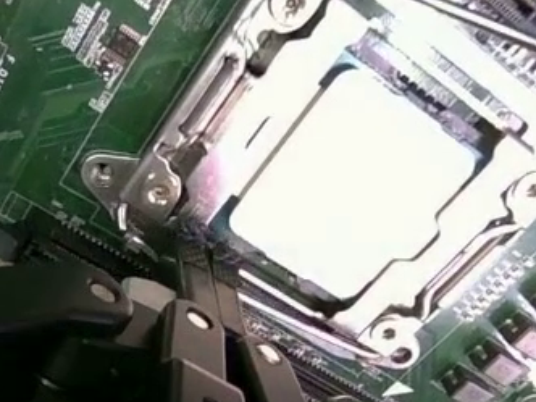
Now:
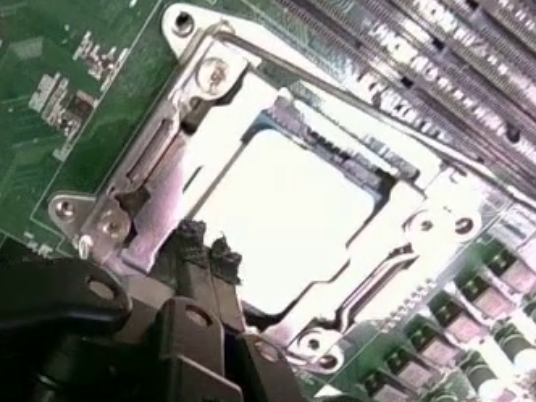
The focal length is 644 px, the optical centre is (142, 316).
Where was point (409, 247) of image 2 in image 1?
[509, 218]
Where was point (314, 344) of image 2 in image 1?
[389, 334]
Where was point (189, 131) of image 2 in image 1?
[256, 73]
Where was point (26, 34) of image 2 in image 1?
out of view
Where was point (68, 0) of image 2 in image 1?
out of view
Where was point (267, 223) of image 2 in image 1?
[345, 187]
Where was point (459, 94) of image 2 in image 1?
out of view
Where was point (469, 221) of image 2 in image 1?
out of view
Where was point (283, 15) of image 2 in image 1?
out of view
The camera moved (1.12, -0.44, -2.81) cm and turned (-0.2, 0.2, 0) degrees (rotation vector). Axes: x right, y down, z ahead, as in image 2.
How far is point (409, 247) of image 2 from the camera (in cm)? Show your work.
In image 1: (509, 218)
Lens distortion: small
Without the rotation = (509, 218) rotated by (0.2, -0.2, 0) degrees = (506, 216)
Shift in x = 506 - 409 = 97 px
Pixels from centre = 506 - 142 = 364 px
Depth = (focal length * move right - pixels from centre * move ahead) / shift = (644 * 1.12 - 364 * (-2.81)) / 97 = (721.28 - (-1022.84)) / 97 = 1744.12 / 97 = 18.0 cm
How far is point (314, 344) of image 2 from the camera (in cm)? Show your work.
In image 1: (389, 334)
Lens distortion: small
Without the rotation = (389, 334) rotated by (0.2, -0.2, 0) degrees = (386, 332)
Shift in x = 386 - 314 = 72 px
Pixels from centre = 386 - 142 = 244 px
Depth = (focal length * move right - pixels from centre * move ahead) / shift = (644 * 1.12 - 244 * (-2.81)) / 72 = (721.28 - (-685.64)) / 72 = 1406.92 / 72 = 19.5 cm
